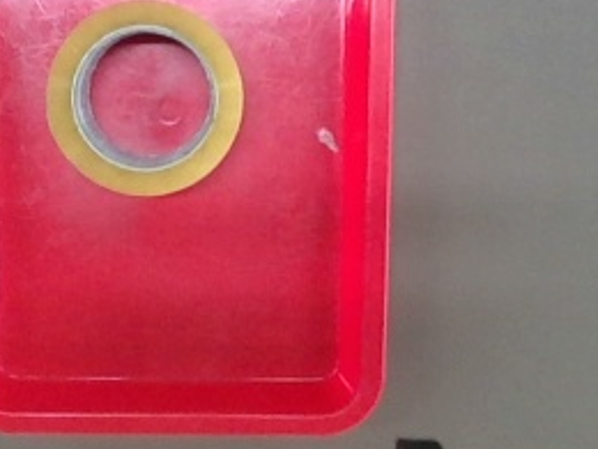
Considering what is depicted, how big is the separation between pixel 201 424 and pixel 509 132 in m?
0.263

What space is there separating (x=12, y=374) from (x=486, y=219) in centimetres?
31.6

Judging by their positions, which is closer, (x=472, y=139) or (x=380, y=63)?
(x=380, y=63)

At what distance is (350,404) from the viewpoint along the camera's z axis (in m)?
0.563

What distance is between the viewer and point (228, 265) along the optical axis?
0.567 m

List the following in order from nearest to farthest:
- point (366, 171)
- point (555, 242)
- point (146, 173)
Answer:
point (146, 173)
point (366, 171)
point (555, 242)

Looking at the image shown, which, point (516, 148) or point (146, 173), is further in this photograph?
point (516, 148)

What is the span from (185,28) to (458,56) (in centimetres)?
17.3

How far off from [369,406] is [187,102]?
8.53 inches

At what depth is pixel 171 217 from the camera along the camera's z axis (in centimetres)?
55.7

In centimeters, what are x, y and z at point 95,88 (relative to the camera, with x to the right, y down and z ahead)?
(-12.6, -8.4, 53.7)

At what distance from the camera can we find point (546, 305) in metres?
0.595

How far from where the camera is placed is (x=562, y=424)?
0.612m

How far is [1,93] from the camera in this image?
0.531 meters

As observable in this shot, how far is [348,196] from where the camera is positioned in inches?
22.11

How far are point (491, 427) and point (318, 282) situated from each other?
5.86 inches

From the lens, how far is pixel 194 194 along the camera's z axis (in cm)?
55.6

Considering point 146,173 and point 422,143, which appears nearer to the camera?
point 146,173

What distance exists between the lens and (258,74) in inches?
21.50

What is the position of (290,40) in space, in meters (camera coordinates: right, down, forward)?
(-0.005, -0.114, 0.544)

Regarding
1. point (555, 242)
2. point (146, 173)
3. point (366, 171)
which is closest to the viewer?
point (146, 173)

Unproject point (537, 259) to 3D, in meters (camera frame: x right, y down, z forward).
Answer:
(0.149, 0.020, 0.589)

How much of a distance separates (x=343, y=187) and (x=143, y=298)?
14.4cm
